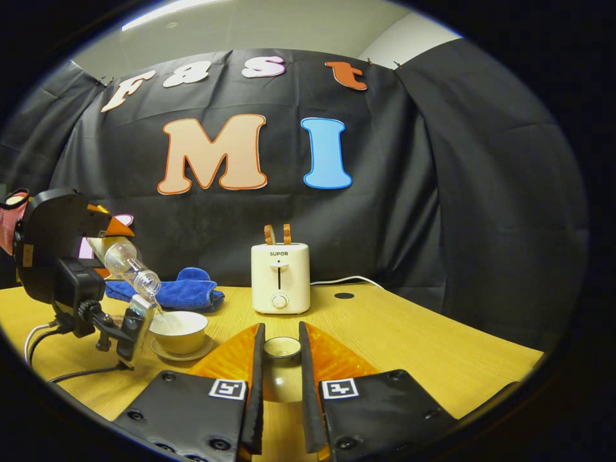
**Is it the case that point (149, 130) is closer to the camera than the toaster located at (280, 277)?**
no

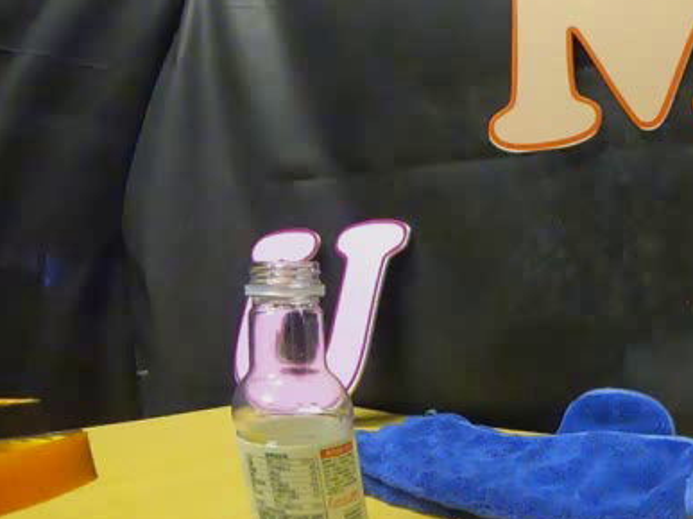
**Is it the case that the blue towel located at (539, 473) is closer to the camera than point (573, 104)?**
yes

